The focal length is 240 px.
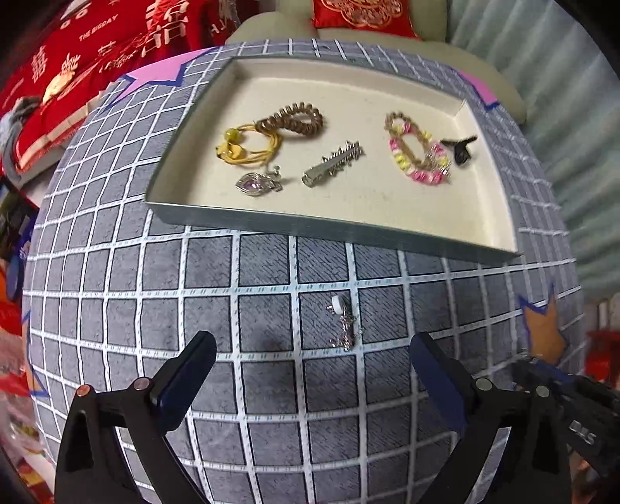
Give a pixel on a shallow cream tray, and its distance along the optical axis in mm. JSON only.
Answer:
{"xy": [349, 229], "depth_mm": 141}

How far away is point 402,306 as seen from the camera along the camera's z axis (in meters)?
0.16

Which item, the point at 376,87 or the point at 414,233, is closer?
the point at 414,233

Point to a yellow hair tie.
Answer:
(244, 149)

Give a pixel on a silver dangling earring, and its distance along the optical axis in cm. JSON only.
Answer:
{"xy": [345, 324], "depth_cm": 15.0}

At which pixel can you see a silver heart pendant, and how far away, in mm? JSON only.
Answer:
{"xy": [258, 182], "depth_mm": 165}

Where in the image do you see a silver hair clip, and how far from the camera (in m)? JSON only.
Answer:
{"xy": [333, 165], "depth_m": 0.172}

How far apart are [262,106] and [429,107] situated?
0.20 m

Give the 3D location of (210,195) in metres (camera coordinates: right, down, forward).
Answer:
(-0.078, -0.054, 0.166)

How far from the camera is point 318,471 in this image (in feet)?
0.39

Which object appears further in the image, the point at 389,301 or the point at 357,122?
the point at 357,122

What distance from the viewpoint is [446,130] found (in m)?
0.22

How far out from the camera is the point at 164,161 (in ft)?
0.46

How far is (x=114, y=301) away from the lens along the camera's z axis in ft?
0.46

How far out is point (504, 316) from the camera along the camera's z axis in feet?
0.53

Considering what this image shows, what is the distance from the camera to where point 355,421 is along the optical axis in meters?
0.13

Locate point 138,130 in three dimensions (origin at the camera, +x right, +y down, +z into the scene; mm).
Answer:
(-202, -156, 189)

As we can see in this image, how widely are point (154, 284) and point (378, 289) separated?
16.0cm

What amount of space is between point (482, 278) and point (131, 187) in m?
0.32

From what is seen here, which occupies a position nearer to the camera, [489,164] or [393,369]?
[393,369]

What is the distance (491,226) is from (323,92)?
0.725 ft

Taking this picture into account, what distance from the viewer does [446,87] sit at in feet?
0.85

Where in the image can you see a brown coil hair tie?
[295, 119]
